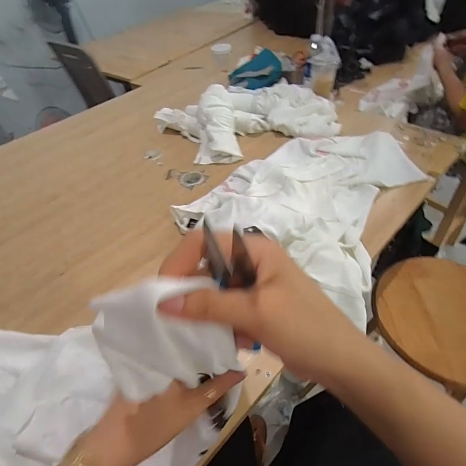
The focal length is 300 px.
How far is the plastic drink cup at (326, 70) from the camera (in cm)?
108.4
